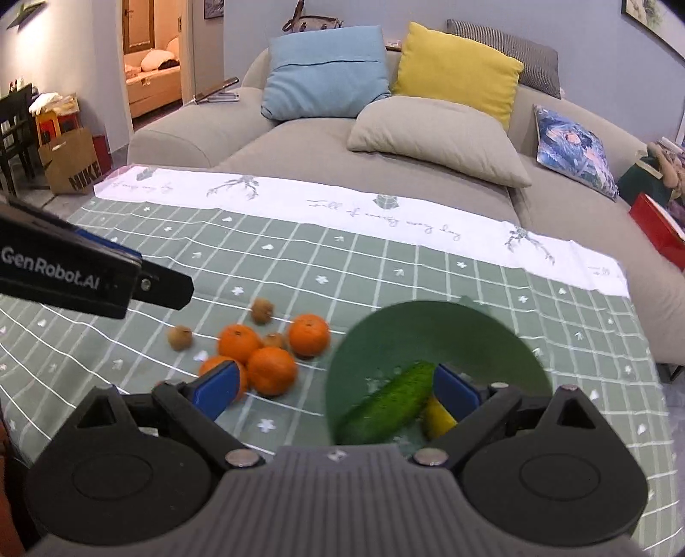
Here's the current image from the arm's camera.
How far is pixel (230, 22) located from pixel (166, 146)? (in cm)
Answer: About 102.3 centimetres apart.
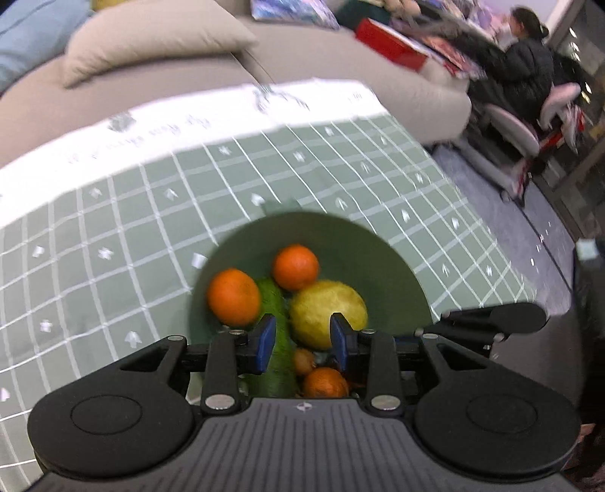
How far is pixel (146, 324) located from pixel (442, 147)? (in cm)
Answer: About 163.0 centimetres apart.
